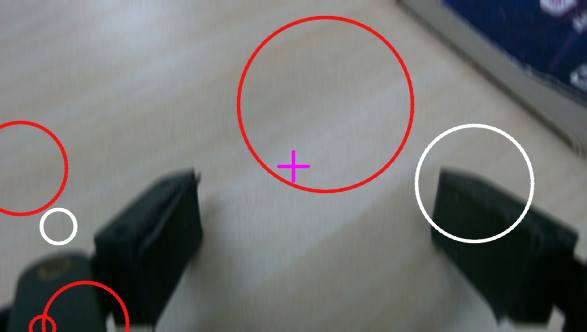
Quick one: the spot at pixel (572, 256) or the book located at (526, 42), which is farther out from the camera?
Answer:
the book located at (526, 42)
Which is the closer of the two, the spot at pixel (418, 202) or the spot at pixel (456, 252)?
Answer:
the spot at pixel (456, 252)
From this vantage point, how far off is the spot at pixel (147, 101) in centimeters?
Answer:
about 12.2 centimetres
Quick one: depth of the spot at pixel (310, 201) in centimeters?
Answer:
about 10.7 centimetres
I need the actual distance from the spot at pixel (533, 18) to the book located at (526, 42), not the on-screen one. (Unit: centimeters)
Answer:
about 1.5 centimetres
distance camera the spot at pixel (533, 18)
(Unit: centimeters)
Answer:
about 12.7 centimetres
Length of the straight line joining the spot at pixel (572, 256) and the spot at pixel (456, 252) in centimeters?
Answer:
about 2.5 centimetres
